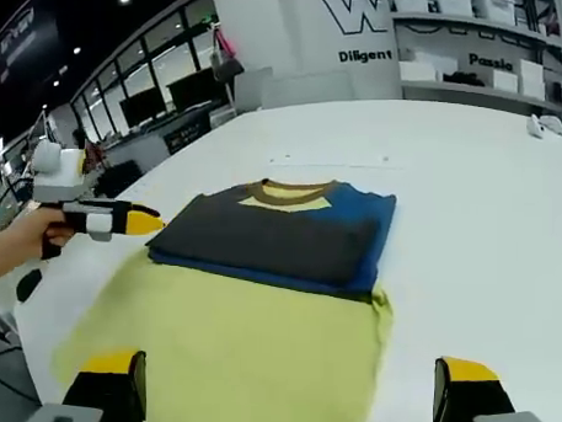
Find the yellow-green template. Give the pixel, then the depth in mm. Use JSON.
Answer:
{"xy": [234, 375], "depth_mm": 176}

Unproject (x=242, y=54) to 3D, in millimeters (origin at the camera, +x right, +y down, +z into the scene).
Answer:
(-390, -1616, 2297)

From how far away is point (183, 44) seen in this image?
10.304ft

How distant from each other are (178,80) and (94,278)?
12.284ft

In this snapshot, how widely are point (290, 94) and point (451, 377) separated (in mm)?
1230

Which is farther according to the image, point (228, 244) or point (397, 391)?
point (228, 244)

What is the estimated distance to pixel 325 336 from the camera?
0.190m

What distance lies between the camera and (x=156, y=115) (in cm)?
274.1

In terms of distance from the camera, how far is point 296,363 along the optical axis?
17.6 centimetres

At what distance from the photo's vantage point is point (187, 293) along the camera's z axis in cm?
26.8

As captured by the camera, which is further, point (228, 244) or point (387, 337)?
point (228, 244)

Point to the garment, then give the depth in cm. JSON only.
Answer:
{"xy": [277, 231], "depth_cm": 31.3}

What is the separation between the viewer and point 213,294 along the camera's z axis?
258mm

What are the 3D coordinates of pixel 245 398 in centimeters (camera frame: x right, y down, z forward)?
(-2.8, 14.0, 15.8)

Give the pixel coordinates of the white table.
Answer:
(517, 215)

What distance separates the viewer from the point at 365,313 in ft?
0.656

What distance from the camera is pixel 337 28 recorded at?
2051 millimetres

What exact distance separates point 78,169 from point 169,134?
6.847 feet

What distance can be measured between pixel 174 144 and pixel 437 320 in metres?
2.360
